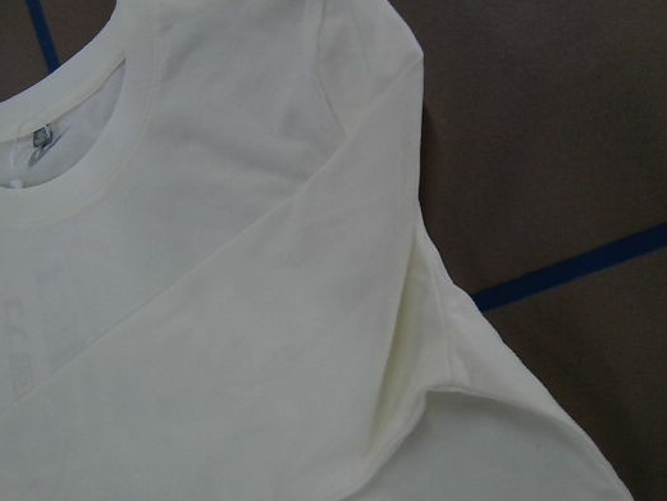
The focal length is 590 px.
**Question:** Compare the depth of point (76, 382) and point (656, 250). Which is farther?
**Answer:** Point (76, 382)

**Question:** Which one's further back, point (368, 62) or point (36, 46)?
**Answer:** Point (36, 46)

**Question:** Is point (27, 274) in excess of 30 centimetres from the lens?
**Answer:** Yes

